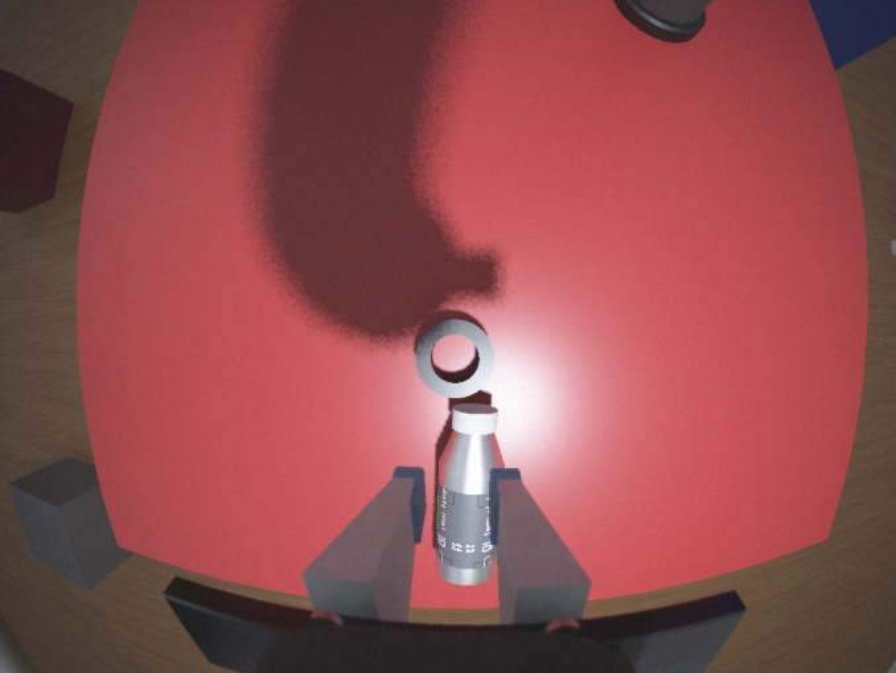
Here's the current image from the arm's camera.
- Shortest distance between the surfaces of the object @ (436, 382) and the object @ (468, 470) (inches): 0.2
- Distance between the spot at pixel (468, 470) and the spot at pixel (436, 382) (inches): 2.4
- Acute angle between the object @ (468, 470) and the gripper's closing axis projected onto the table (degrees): 87
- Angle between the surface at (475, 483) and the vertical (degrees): 86
